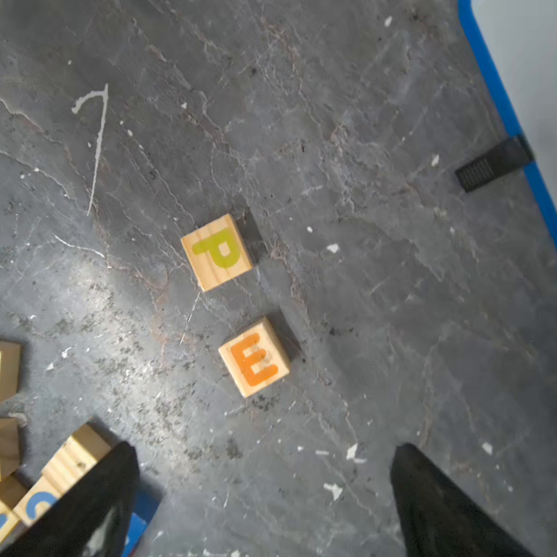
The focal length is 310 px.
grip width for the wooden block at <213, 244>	0.030 m
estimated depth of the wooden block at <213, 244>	0.164 m
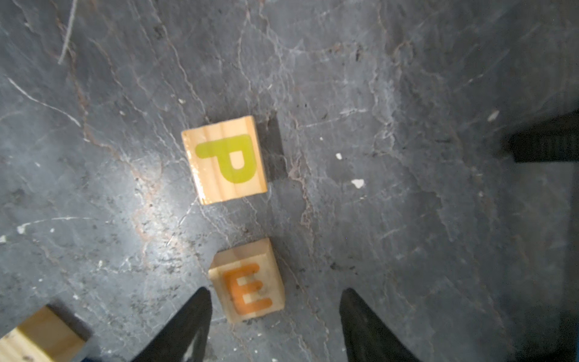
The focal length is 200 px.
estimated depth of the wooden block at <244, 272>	0.093 m
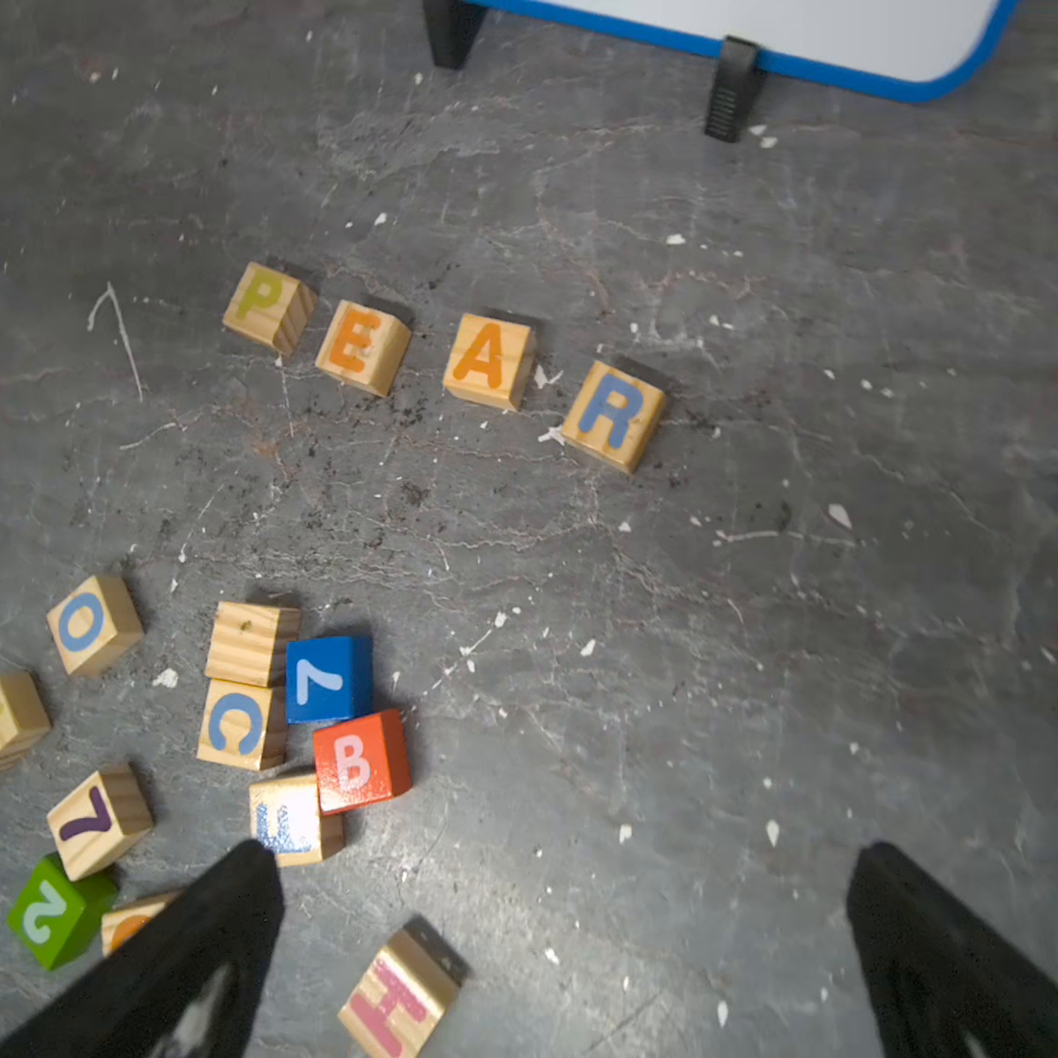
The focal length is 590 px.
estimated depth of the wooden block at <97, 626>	0.256 m
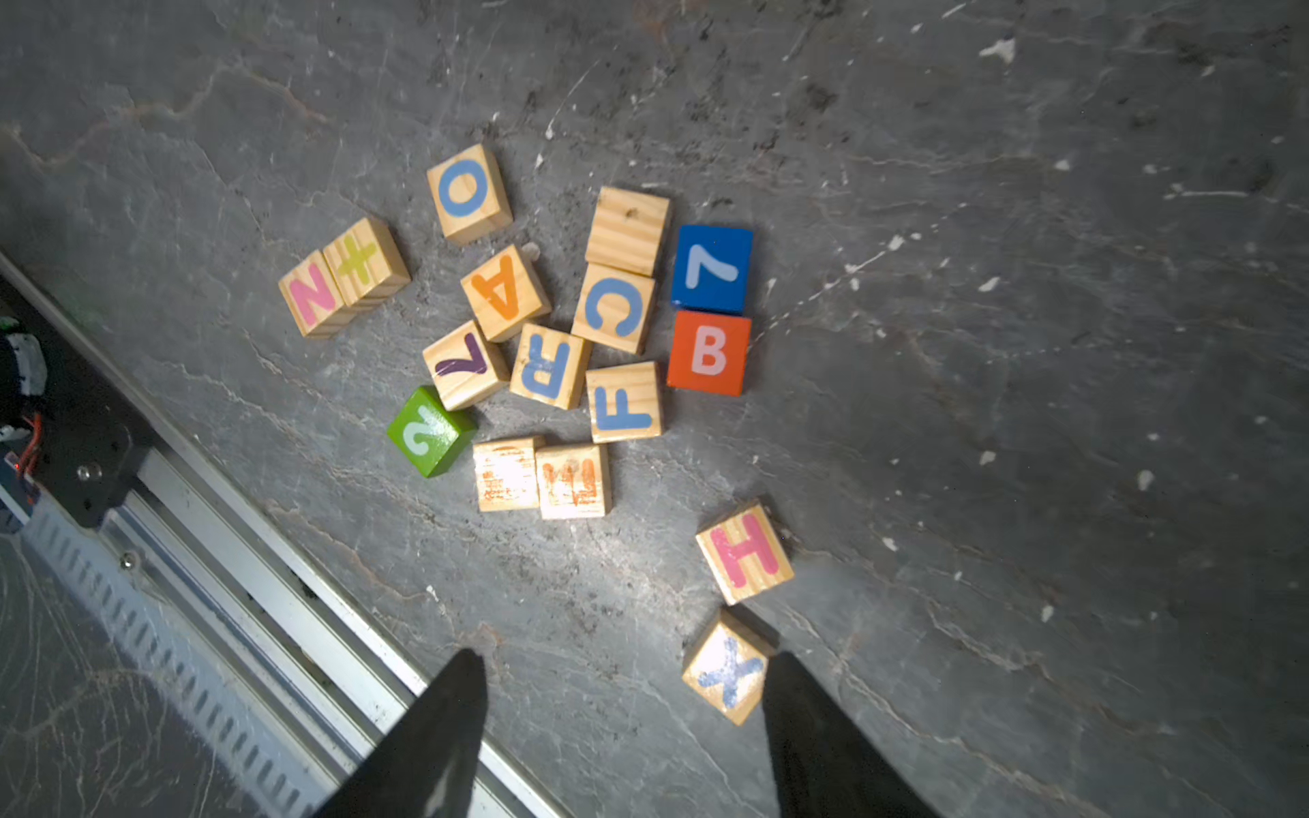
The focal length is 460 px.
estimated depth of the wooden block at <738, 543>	0.184 m
